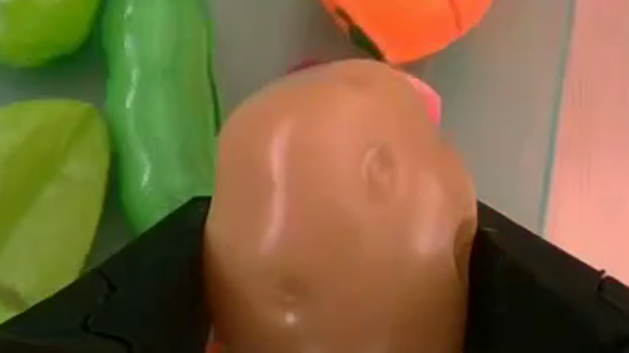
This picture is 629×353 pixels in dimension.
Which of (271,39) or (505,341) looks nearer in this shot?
(505,341)

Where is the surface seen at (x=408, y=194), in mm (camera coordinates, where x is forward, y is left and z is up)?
(80, -12, -2)

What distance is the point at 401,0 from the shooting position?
154mm

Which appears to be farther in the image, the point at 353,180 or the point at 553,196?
the point at 553,196

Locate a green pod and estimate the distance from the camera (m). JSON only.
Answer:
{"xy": [159, 85], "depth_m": 0.141}

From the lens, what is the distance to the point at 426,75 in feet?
0.650

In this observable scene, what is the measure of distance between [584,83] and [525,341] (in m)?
0.163

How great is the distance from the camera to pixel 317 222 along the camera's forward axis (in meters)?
0.079

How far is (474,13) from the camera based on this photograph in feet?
0.517

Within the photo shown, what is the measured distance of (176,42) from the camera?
146 millimetres

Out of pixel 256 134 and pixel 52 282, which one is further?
pixel 52 282

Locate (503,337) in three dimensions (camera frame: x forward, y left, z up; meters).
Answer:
(0.083, -0.025, -0.021)

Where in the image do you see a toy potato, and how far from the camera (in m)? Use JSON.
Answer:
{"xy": [341, 242], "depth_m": 0.079}

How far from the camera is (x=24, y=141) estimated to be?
0.414 ft

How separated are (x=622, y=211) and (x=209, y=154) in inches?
5.66

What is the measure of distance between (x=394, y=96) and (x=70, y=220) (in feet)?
0.262

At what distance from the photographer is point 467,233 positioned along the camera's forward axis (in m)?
0.090

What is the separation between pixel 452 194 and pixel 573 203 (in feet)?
0.440

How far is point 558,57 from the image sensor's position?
21.4 centimetres
